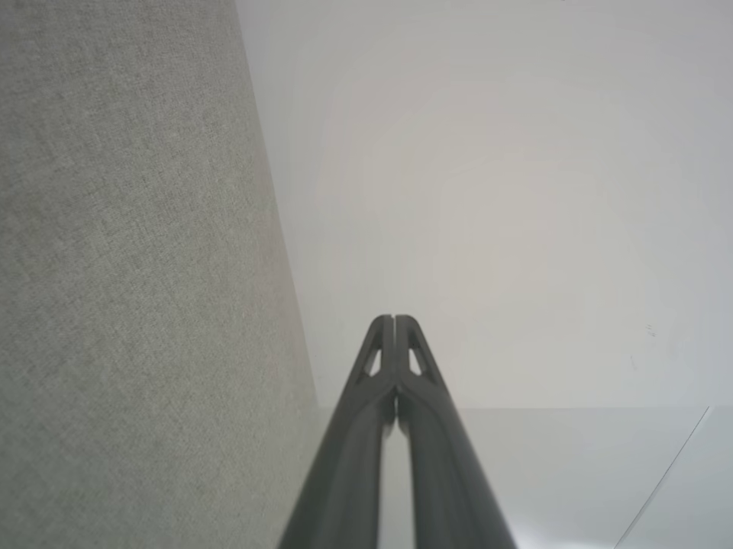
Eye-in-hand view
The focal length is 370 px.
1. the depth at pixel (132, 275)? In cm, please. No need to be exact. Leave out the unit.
19
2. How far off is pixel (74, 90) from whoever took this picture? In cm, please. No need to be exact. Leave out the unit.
16
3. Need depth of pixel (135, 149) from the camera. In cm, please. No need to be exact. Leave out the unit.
19
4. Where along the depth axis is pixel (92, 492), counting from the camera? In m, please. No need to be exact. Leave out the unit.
0.16
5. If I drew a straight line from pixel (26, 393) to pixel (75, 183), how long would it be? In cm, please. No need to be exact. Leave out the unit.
8
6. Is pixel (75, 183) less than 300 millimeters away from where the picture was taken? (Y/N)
Y
